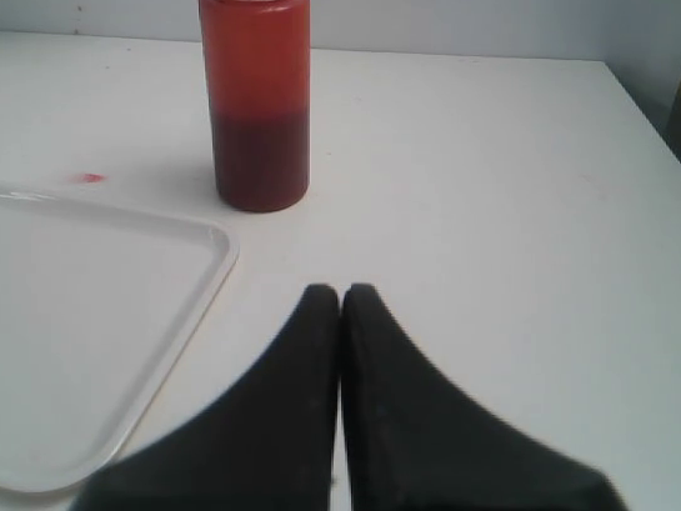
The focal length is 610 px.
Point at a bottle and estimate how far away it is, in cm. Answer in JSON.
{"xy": [254, 83], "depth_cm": 39.3}
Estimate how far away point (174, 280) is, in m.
0.39
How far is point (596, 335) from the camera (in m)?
0.36
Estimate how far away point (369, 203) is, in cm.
46.5
